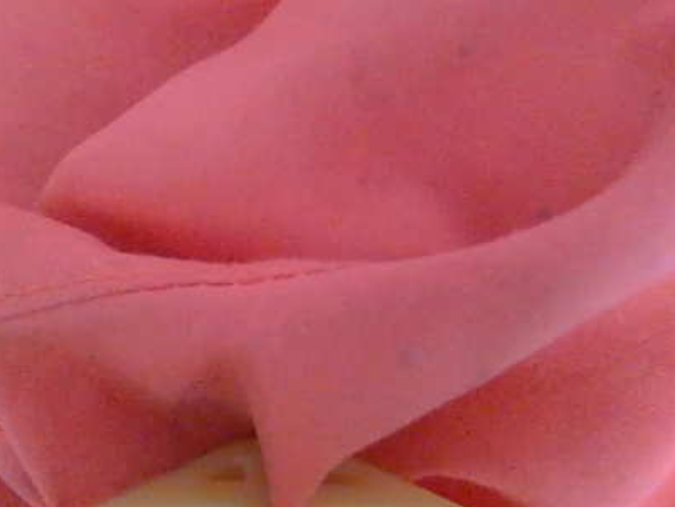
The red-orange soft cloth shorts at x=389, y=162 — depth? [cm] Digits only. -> 10.0
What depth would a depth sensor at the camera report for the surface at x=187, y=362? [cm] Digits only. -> 8.7
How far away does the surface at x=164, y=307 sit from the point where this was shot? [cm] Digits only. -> 8.7
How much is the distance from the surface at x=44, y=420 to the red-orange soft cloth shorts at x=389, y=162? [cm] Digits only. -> 6.2
